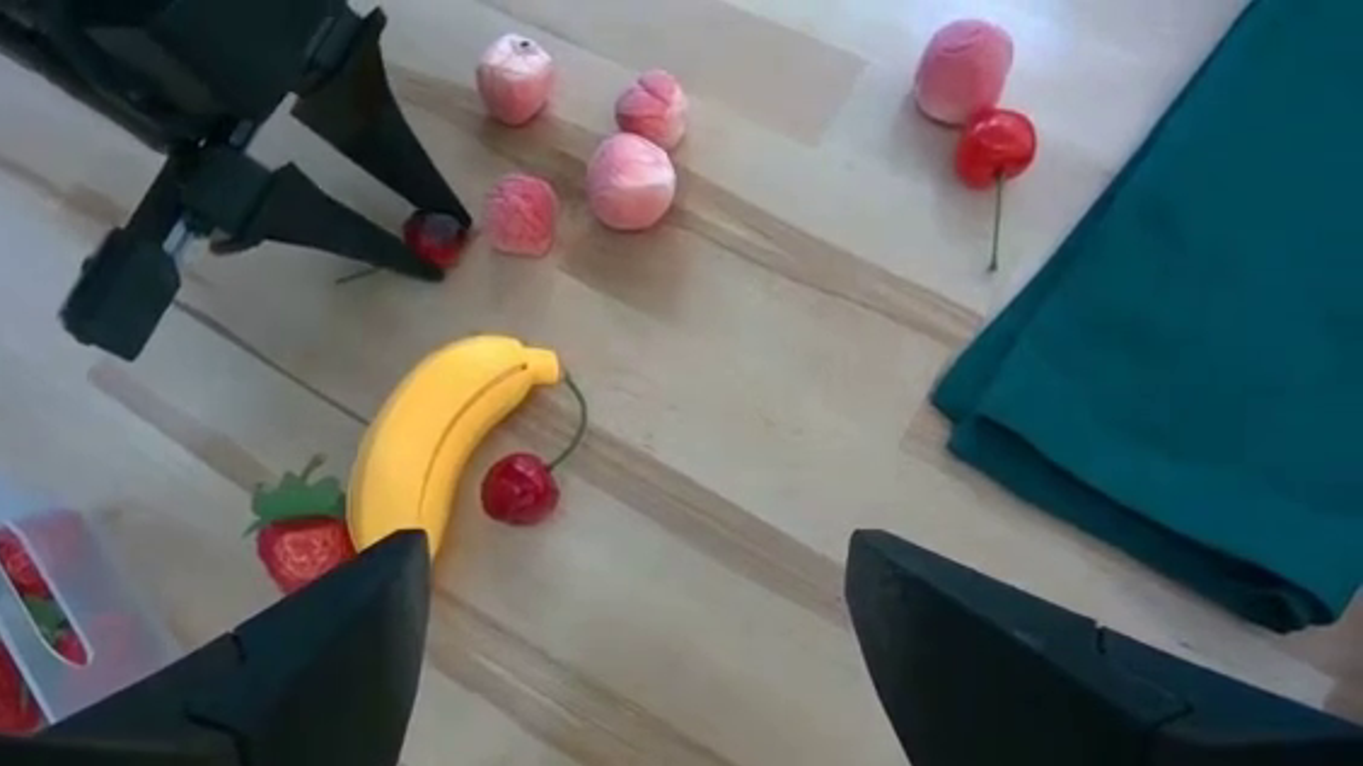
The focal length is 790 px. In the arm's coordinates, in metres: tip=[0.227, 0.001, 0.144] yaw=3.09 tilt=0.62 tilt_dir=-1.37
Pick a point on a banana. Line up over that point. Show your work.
Banana: pixel (438, 438)
Going straight down, the gripper lands at: (706, 598)
Error right in the picture ≈ -0.083 m
Error up in the picture ≈ 0.050 m
Picture right, in the arm's axes = (cos(yaw), sin(yaw)) = (cos(3.09), sin(3.09)) = (-0.999, 0.052)
Picture up, in the arm's axes = (-sin(yaw), cos(yaw)) = (-0.052, -0.999)
Move = error right · picture right + error up · picture up = -0.083 · (-0.999, 0.052) + 0.050 · (-0.052, -0.999) = (0.080, -0.054) m
Target = tip + move = (0.227, 0.001) + (0.080, -0.054) = (0.307, -0.053) m
Length of the move = √(0.080² + (-0.054)²) = 0.097 m
Lined up to begin with (within 0.02 m)? 0.097 ≥ 0.02, so no
